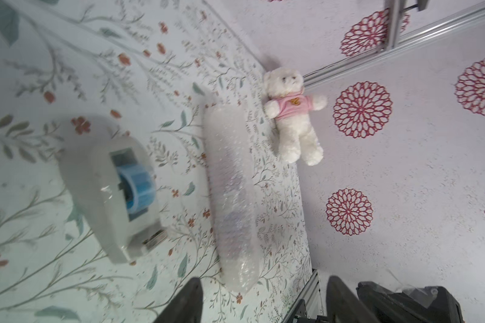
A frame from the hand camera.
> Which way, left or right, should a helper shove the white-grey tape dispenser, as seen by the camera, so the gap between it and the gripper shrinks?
Right
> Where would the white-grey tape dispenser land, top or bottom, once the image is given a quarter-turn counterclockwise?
Bottom
